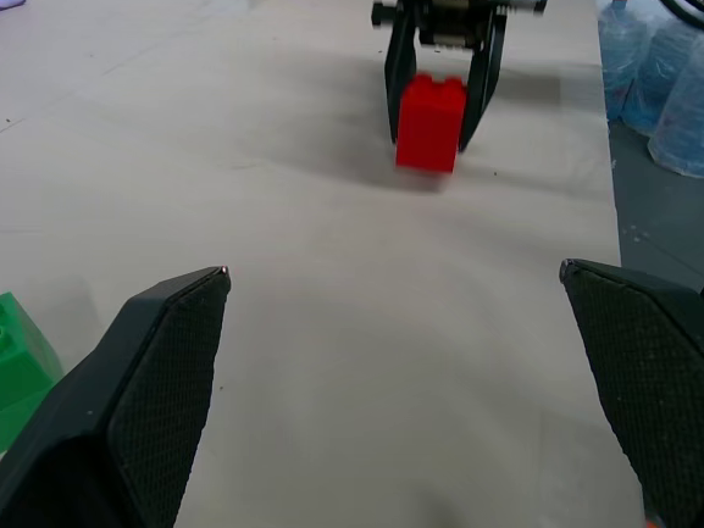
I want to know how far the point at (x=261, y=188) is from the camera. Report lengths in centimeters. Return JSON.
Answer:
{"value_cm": 26.2}
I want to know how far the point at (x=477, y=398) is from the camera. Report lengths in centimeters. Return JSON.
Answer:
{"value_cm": 16.6}
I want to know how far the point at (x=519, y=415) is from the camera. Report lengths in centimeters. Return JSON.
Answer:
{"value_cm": 16.2}
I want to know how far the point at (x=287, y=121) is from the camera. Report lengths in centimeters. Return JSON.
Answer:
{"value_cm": 31.5}
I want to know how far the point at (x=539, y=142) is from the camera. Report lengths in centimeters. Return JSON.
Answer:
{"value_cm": 29.5}
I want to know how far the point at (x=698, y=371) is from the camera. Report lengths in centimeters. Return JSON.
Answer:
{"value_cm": 6.3}
